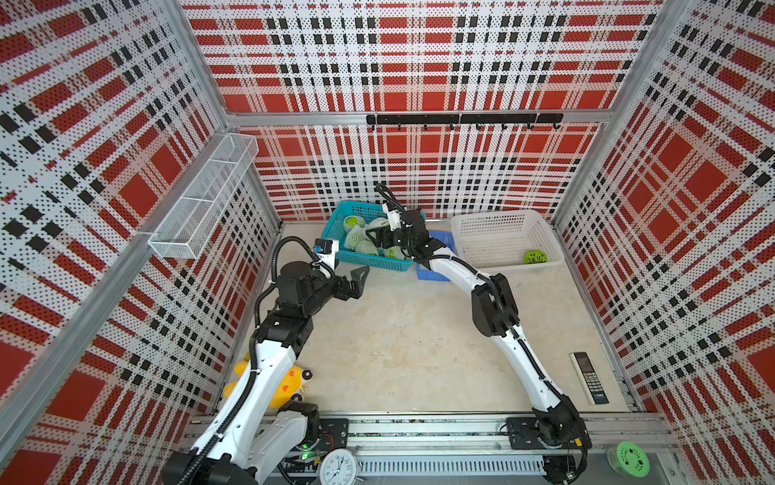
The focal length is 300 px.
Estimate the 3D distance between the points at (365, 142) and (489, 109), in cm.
40.9
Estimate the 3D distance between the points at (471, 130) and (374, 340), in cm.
74.2
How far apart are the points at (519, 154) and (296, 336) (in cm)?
92.9
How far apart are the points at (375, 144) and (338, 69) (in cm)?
25.1
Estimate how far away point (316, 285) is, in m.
0.64
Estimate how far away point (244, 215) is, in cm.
105.2
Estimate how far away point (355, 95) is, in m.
0.88
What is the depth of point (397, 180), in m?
1.14
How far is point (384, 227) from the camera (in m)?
0.92
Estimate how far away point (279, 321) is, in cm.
55.2
